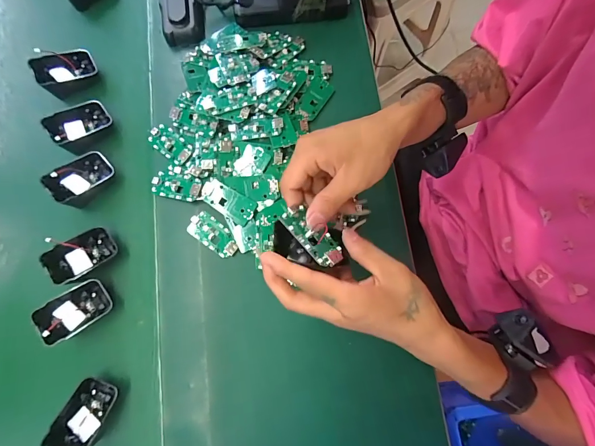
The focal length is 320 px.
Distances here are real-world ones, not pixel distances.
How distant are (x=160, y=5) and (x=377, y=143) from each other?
0.376 metres

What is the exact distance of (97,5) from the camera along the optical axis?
1.529 ft

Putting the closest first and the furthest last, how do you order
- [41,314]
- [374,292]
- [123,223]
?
[374,292] < [41,314] < [123,223]

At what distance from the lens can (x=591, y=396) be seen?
0.281 m

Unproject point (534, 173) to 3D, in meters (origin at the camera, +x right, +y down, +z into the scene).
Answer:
(0.253, -0.053, 0.344)

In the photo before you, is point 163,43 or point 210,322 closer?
point 210,322

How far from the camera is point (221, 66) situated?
40.4 cm

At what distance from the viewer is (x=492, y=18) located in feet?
1.175

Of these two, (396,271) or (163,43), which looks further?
(163,43)

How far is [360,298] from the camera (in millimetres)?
247

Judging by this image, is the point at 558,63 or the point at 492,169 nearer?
the point at 558,63

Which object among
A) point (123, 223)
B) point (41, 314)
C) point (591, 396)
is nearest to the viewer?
point (591, 396)

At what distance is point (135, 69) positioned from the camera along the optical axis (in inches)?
18.43

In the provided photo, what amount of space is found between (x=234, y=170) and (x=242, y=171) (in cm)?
1.0

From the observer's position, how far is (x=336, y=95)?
0.430m

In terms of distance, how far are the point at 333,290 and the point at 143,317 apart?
0.249m

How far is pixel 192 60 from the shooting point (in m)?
0.422

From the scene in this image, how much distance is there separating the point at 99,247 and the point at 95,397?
0.526 ft

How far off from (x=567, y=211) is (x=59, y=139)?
0.536 metres

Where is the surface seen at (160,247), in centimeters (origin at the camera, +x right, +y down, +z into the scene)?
(-15.9, 2.9, 37.4)

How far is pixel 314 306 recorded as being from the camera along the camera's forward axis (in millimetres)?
267

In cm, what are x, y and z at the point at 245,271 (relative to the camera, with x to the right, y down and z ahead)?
(-6.0, 5.6, 37.2)

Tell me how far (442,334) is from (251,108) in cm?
31.8
